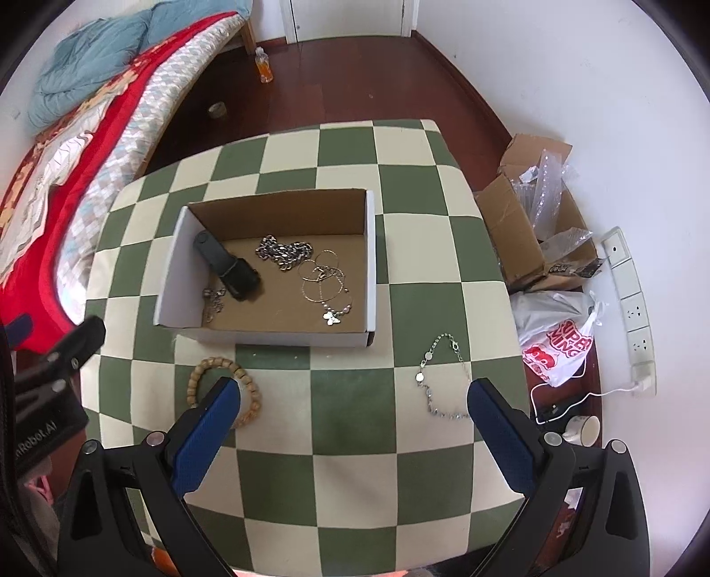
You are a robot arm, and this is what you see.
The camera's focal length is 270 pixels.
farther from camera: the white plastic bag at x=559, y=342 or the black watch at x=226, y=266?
white plastic bag

